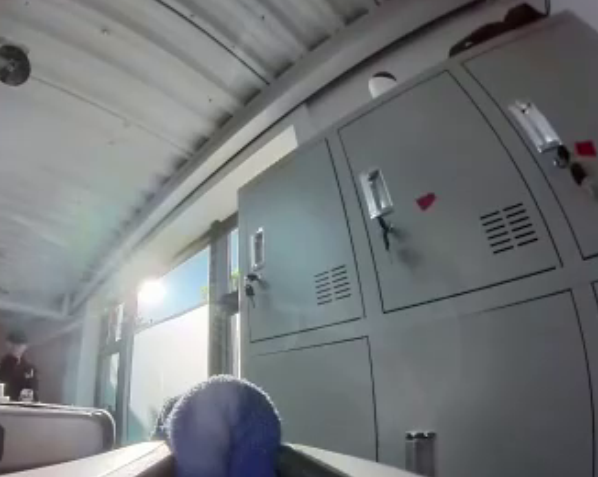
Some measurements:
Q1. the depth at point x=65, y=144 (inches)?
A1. 60.2

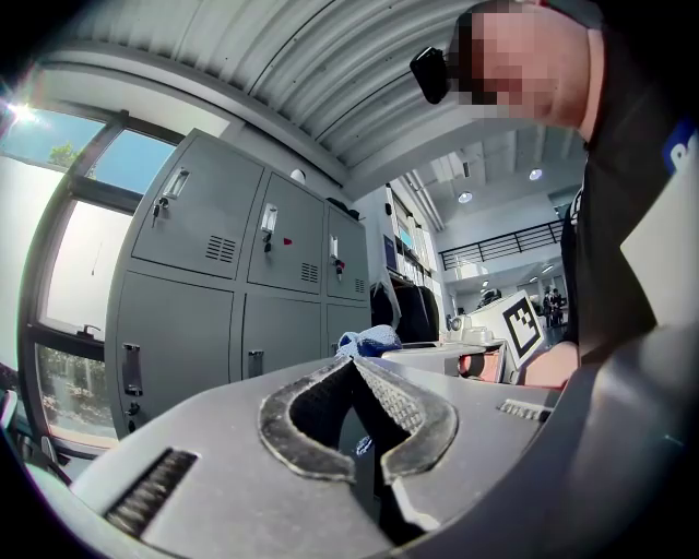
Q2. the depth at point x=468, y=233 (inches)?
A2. 208.0

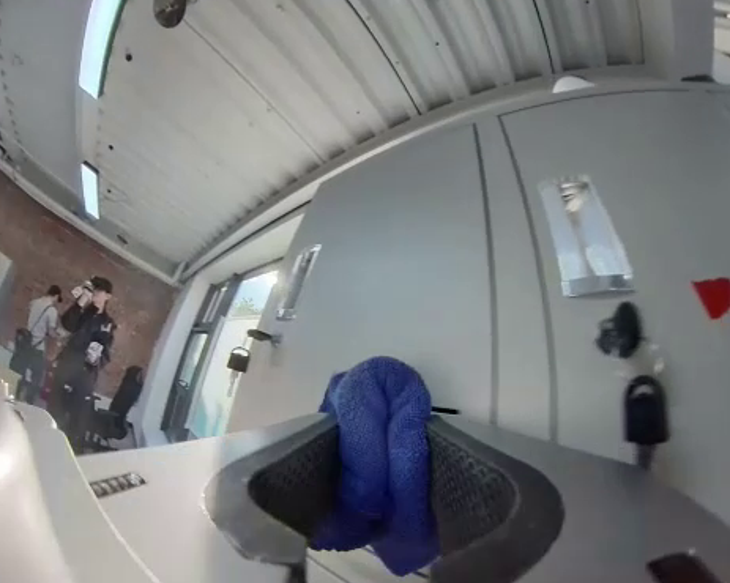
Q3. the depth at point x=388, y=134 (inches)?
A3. 47.5

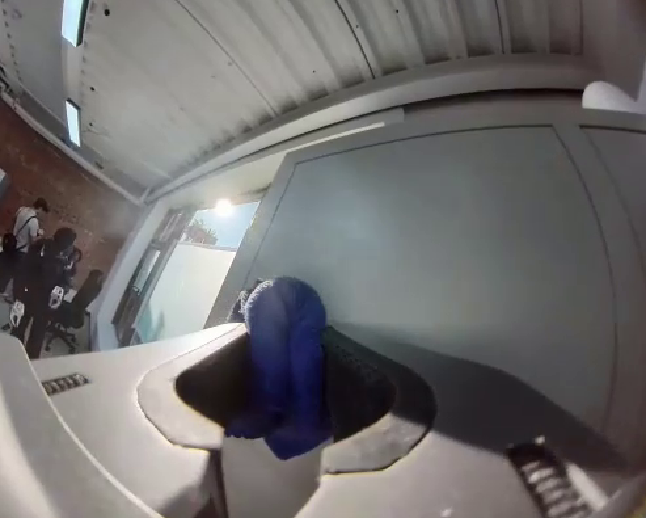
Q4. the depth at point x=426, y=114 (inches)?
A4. 30.4

